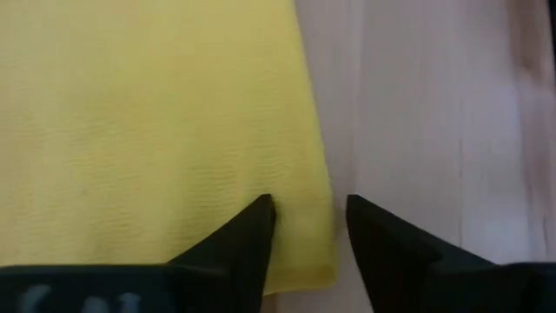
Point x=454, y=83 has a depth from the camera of 10.8cm.
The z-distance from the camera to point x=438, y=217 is 10.1cm.
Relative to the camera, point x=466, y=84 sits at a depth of 10.9cm.
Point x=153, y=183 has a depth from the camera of 9.9cm.
